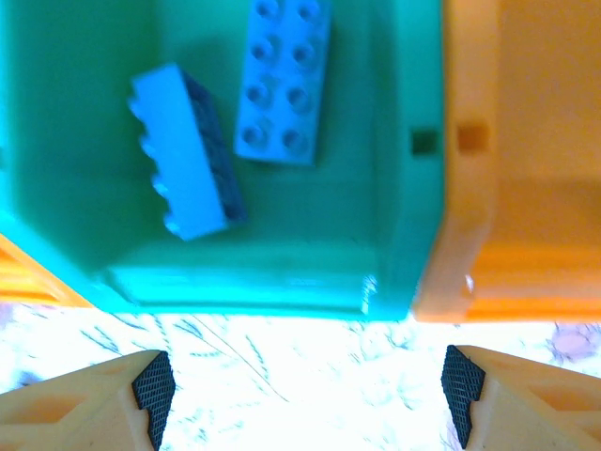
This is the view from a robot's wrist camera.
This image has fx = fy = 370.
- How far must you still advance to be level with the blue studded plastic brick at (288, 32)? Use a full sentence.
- The forward offset of the blue studded plastic brick at (288, 32) from the gripper's fingertips along the tool axis is 8.8 cm.
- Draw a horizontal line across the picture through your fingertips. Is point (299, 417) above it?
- No.
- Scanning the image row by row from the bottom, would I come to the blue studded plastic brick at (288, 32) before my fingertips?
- No.
